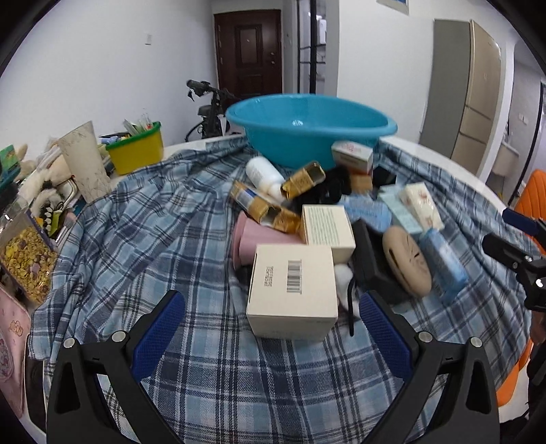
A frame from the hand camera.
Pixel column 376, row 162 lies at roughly 35.9 cm from the camera.
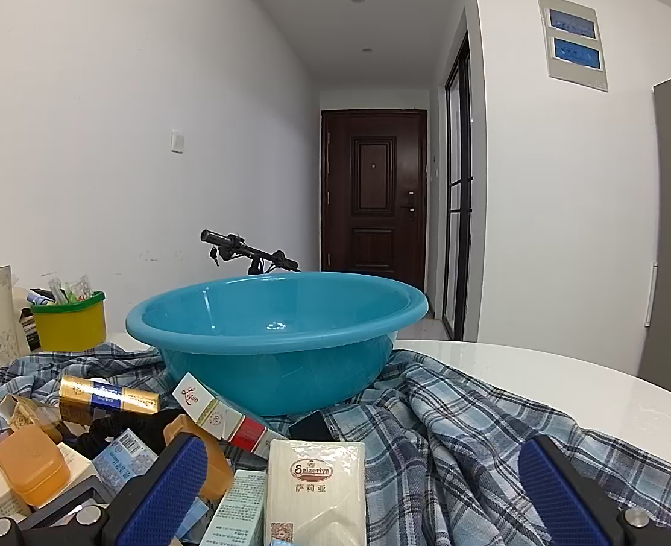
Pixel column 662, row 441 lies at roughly 23.5 cm from the camera.
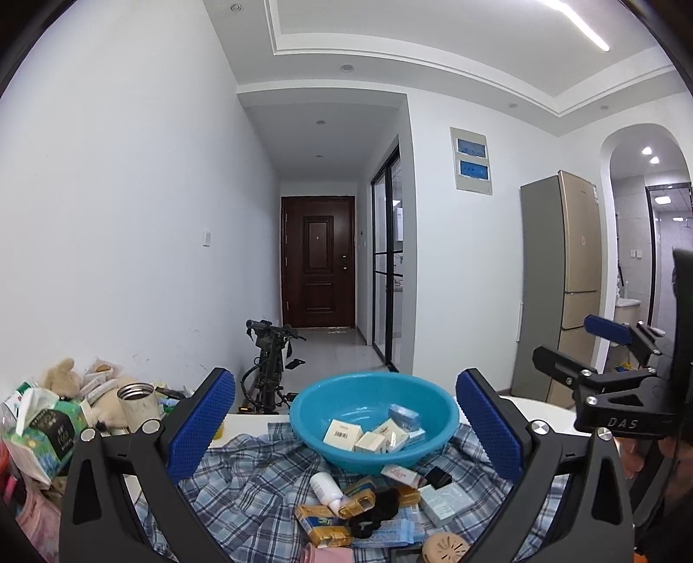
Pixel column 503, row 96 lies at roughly 138.1 cm from the camera.
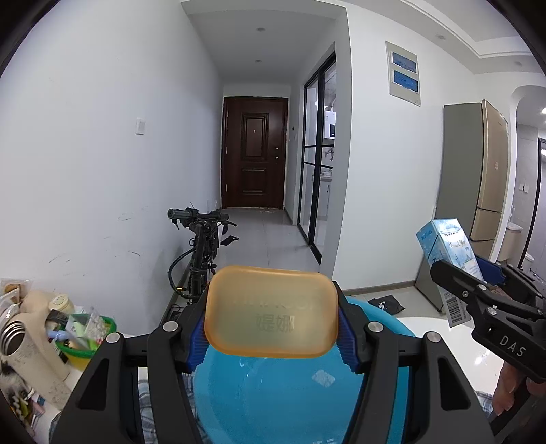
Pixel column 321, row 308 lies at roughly 8.8 cm from the camera.
